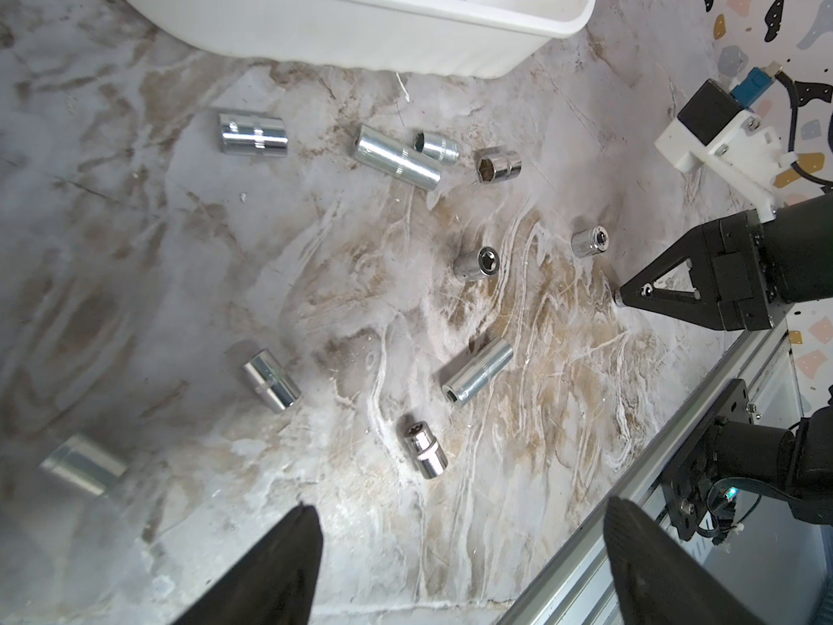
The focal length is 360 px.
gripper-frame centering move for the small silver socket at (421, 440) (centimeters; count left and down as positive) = (+2.3, +5.4)
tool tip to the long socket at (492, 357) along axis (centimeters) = 12.2
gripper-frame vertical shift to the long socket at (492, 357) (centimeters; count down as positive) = +3.2
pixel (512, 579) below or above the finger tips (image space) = below
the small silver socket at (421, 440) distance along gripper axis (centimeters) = 8.1
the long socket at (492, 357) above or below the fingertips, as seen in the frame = above
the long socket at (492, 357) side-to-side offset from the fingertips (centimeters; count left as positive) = -1.7
